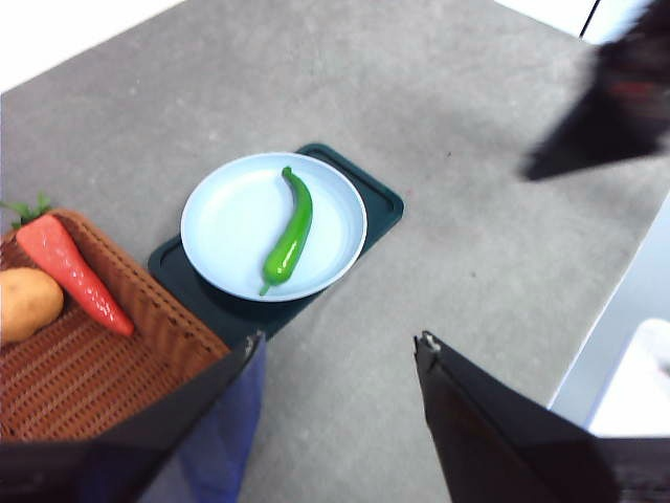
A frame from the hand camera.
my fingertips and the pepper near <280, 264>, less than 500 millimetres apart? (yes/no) yes
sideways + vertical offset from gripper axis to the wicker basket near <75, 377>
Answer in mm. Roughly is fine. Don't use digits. two hundred forty-one millimetres left, one hundred eighty-six millimetres down
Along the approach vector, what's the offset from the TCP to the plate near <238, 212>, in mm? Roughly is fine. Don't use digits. four hundred twenty-two millimetres
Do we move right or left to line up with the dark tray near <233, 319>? left
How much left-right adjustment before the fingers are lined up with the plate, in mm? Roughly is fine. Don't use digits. one hundred twenty-two millimetres left
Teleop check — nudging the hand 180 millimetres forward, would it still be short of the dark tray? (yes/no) yes
